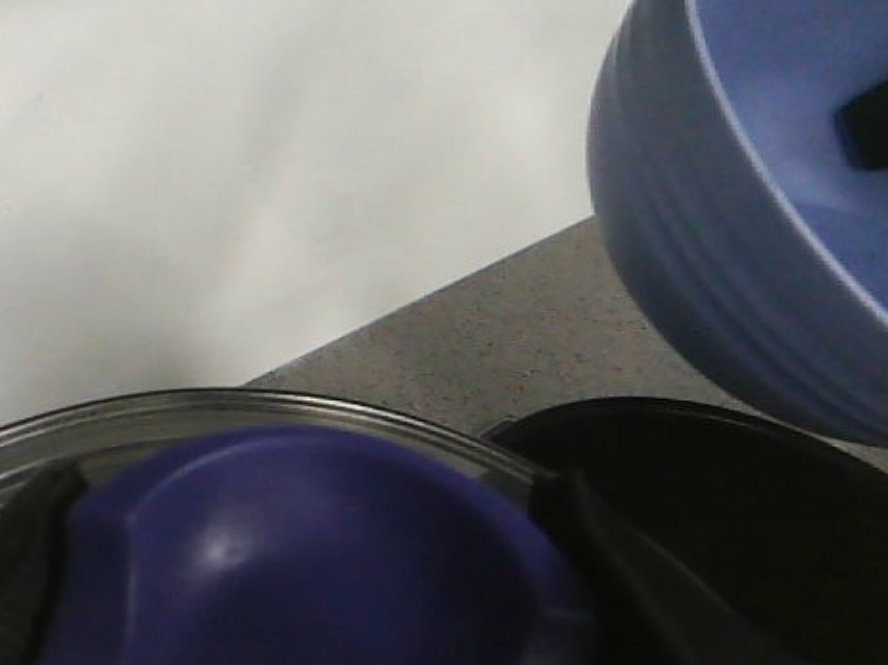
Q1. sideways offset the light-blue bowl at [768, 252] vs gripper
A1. 100 millimetres right

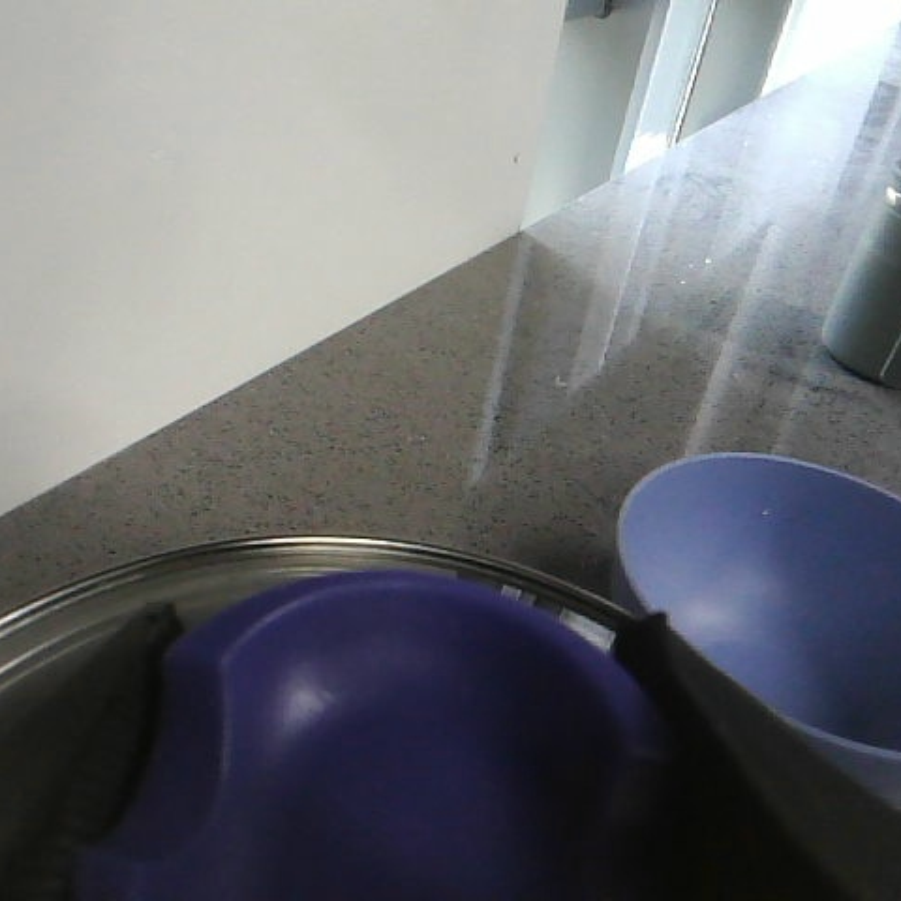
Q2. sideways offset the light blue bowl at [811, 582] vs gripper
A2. 175 millimetres right

